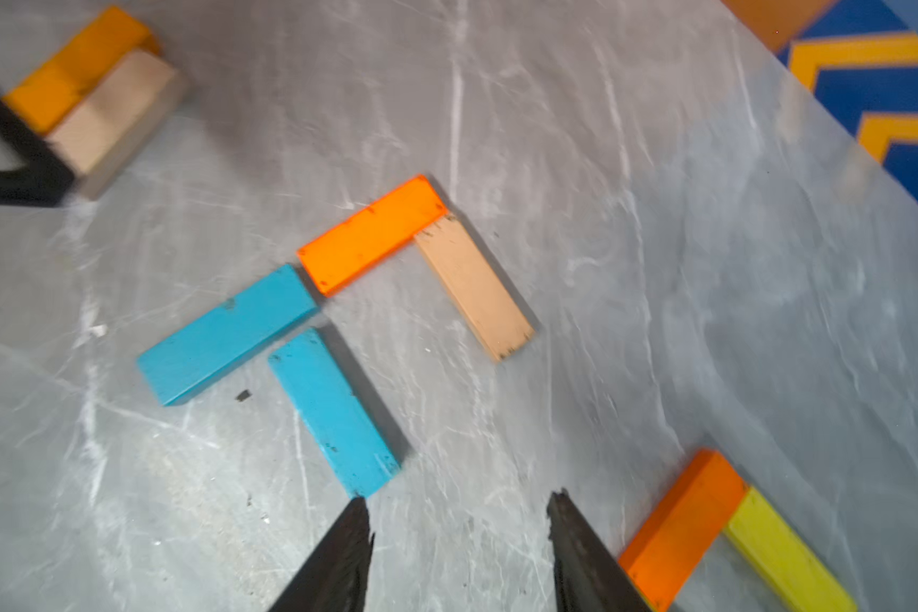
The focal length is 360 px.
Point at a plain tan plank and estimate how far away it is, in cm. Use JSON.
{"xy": [495, 317], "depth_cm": 21.6}
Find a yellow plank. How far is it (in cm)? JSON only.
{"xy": [757, 530], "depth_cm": 21.5}
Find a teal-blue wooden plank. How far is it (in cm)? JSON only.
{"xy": [204, 351], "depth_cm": 19.1}
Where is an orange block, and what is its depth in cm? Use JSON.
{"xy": [690, 517], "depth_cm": 21.2}
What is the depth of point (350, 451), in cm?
19.3
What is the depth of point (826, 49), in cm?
29.7
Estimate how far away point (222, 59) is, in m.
0.238
